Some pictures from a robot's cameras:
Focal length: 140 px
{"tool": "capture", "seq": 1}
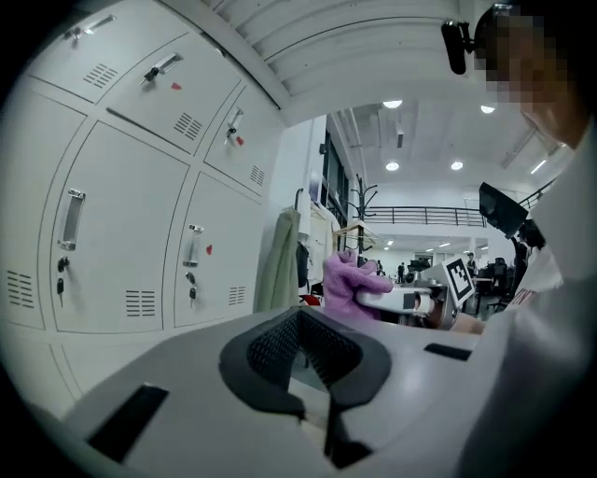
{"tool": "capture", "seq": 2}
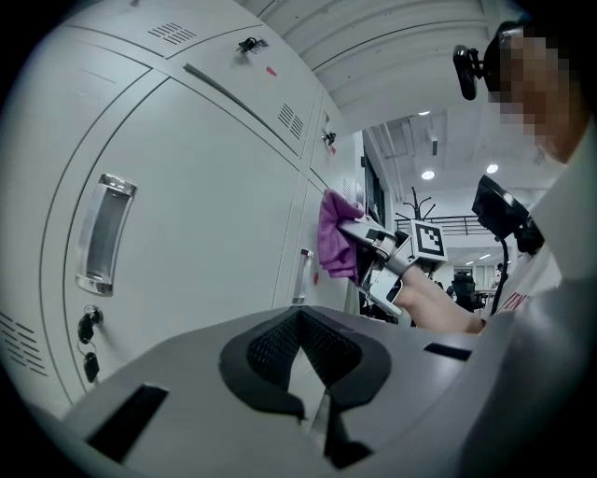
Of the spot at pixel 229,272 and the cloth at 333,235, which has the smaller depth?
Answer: spot at pixel 229,272
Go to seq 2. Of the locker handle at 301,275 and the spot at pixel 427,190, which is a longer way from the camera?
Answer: spot at pixel 427,190
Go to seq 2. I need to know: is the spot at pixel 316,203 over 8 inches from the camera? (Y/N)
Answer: Y
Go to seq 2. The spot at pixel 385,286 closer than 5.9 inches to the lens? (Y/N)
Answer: N
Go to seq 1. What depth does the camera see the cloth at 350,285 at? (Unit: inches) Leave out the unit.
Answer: 6.2
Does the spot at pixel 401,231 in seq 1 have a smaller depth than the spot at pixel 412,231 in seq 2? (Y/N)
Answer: N
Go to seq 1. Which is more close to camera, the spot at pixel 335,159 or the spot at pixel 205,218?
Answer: spot at pixel 205,218
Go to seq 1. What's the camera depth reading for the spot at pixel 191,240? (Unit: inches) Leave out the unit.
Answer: 12.3
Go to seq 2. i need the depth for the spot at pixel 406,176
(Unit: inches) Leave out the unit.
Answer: 185.5
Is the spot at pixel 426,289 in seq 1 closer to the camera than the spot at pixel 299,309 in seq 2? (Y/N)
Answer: N
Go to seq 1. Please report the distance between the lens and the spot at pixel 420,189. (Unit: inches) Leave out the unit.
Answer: 201.1
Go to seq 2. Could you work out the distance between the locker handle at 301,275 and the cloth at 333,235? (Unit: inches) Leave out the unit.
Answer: 3.9
